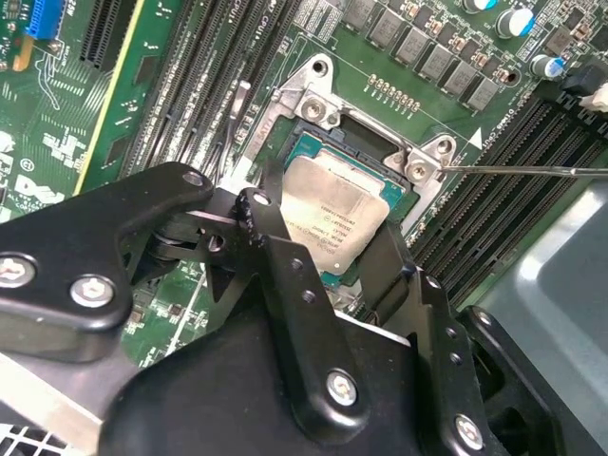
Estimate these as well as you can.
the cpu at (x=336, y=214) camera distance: 15 centimetres
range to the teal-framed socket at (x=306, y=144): 14 centimetres
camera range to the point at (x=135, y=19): 10 centimetres
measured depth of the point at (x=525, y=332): 15 centimetres
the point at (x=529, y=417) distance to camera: 9 centimetres
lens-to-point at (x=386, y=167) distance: 15 centimetres
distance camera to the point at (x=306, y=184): 14 centimetres
